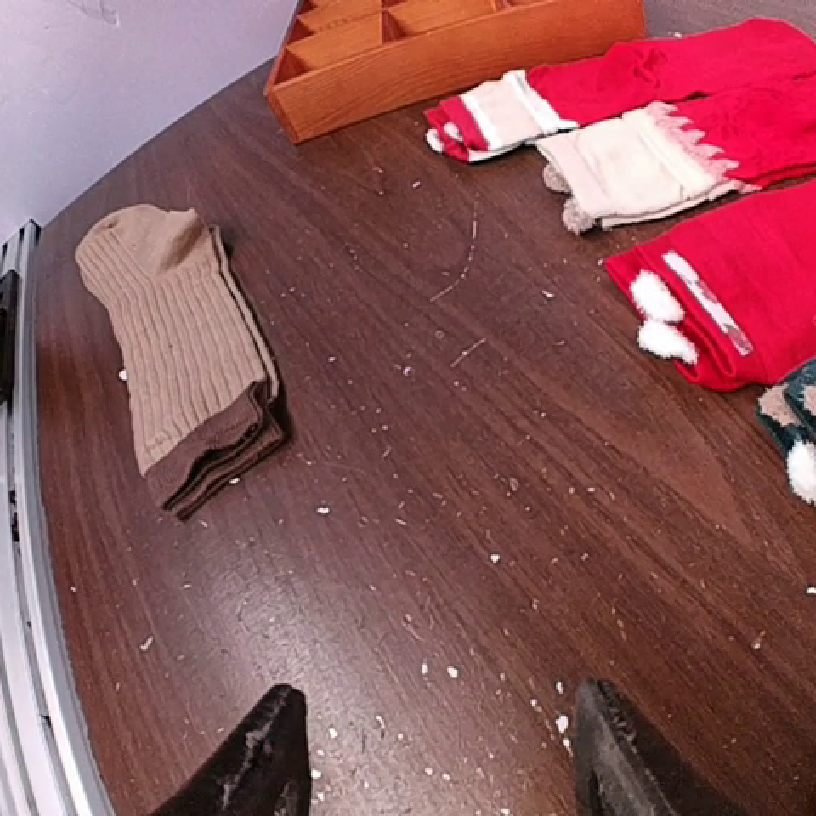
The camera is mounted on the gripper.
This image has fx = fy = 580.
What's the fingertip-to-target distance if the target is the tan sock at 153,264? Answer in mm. Around 341 mm
